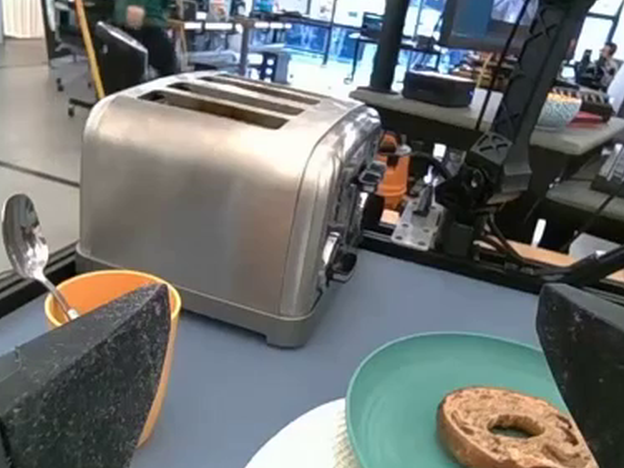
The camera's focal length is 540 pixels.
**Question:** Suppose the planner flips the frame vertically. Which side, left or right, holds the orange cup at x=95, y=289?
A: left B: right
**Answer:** A

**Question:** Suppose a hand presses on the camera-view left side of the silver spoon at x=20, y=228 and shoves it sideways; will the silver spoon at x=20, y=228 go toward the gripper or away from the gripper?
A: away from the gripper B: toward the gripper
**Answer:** B

